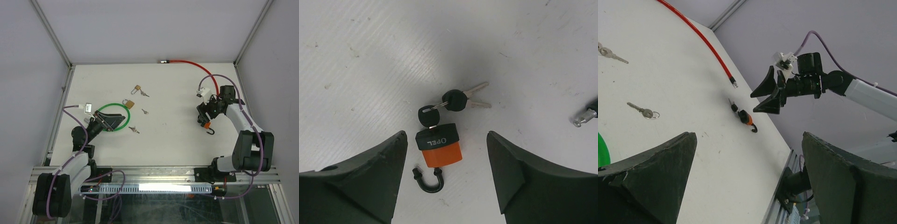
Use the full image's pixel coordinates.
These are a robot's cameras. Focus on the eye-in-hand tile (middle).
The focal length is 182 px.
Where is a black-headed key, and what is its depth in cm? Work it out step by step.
Location: (427, 115)
Opposite edges: (418, 119), (438, 113)
Size in pixels = sqrt((438 - 418)^2 + (119 - 113)^2) = 21 px
Real size: about 2.2 cm
Depth = focal length * real size / size in pixels = 182 * 2.2 / 21 = 19.1 cm
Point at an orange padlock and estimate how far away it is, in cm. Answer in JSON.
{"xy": [440, 150], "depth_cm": 19.5}
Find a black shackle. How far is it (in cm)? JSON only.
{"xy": [430, 190], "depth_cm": 22.7}
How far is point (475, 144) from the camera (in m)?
0.218
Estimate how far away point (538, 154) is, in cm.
22.3
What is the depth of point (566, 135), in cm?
21.7
